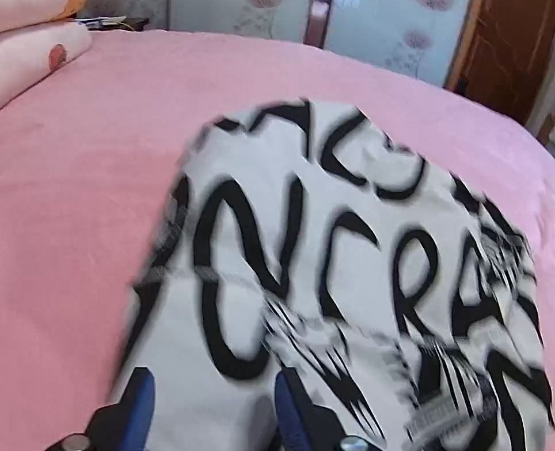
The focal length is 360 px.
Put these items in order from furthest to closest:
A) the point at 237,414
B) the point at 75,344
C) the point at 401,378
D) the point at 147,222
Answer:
the point at 147,222 > the point at 75,344 > the point at 401,378 > the point at 237,414

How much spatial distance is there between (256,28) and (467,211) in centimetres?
181.5

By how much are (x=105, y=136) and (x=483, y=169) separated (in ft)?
2.397

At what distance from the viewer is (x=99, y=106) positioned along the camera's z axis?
0.554 m

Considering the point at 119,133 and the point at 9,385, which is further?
the point at 119,133

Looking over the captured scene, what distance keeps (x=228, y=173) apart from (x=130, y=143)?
316mm

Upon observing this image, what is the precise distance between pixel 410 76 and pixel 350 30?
1.409 ft

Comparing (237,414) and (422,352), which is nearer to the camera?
(237,414)

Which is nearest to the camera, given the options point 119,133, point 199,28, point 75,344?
point 75,344

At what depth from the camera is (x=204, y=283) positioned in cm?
16.1

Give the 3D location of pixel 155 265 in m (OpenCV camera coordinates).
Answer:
(-0.063, 0.020, 0.175)

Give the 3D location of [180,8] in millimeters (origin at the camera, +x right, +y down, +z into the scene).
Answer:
(-453, -1219, 1636)

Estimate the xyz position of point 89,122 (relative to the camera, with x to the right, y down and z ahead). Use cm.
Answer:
(-29.3, -18.1, 50.1)

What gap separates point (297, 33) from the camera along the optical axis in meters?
1.735

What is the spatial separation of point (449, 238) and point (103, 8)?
2.139 metres

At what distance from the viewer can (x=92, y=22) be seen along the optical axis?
135.1cm

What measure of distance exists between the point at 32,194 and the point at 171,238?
0.286 metres

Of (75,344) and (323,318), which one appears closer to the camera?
(323,318)

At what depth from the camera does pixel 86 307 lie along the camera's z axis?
10.03 inches

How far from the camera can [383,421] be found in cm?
15.3

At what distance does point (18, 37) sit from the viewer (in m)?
0.549

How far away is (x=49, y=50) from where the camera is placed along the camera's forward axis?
2.183 feet

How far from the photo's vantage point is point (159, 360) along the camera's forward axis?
13.6 cm
